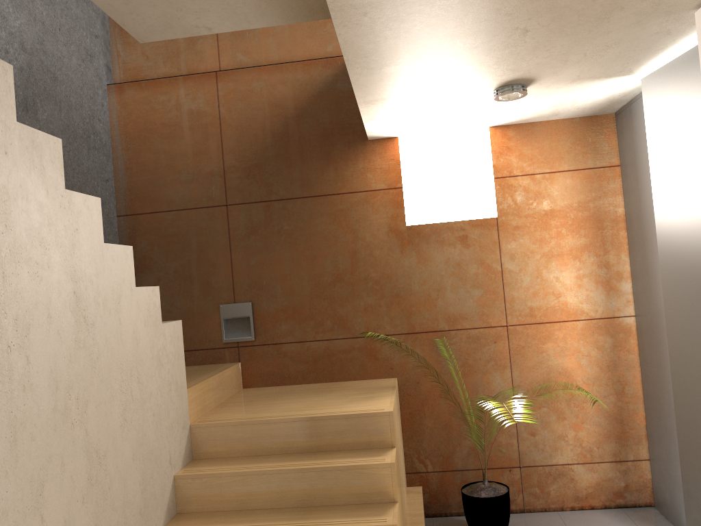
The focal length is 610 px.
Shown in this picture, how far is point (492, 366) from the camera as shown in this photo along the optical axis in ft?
13.0

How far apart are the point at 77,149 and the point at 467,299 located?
8.73 feet

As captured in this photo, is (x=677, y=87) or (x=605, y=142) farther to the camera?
(x=605, y=142)

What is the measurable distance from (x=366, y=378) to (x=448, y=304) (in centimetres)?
73

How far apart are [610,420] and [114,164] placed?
3.75m

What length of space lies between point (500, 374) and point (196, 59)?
3.03 m

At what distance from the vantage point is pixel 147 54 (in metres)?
4.35

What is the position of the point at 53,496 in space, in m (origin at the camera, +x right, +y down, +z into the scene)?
(-0.95, 0.75, 1.94)

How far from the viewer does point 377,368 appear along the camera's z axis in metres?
4.04

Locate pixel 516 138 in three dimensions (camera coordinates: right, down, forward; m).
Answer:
(1.09, -0.82, 3.99)

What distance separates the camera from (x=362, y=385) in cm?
383

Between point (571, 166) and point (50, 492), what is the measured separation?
3413mm

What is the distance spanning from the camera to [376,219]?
406cm

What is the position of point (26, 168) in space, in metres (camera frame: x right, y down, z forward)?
(-1.04, -0.31, 1.96)

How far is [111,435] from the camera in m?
2.34

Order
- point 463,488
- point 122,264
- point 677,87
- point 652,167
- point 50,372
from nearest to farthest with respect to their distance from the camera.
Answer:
1. point 50,372
2. point 122,264
3. point 677,87
4. point 652,167
5. point 463,488

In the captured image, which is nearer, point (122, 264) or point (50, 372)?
point (50, 372)

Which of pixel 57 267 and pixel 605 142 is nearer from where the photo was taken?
pixel 57 267

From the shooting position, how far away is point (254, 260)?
4.14m

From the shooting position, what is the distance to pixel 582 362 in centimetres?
391

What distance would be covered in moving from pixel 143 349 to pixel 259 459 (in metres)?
0.82

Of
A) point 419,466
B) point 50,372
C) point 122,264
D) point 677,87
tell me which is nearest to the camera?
point 50,372

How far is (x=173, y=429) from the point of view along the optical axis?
115 inches
